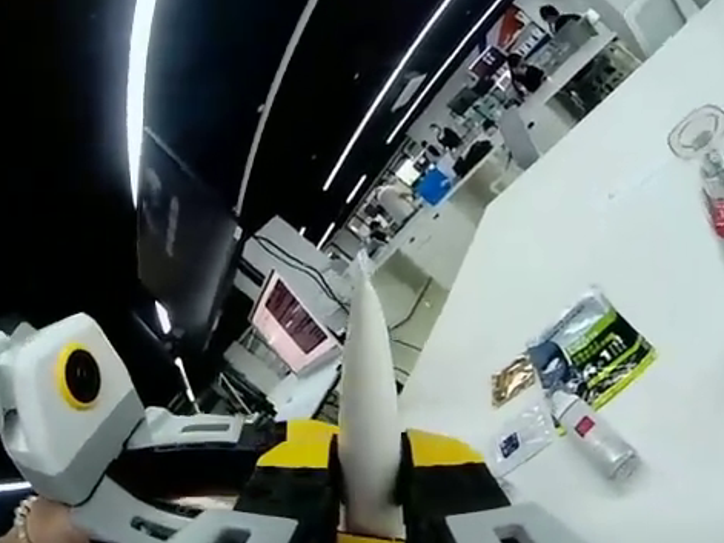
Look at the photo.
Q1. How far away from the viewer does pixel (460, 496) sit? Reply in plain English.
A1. 6.3 centimeters.

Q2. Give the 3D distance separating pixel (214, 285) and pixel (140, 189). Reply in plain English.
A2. Approximately 32.2 centimeters.

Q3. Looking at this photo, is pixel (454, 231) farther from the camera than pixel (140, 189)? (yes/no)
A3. yes

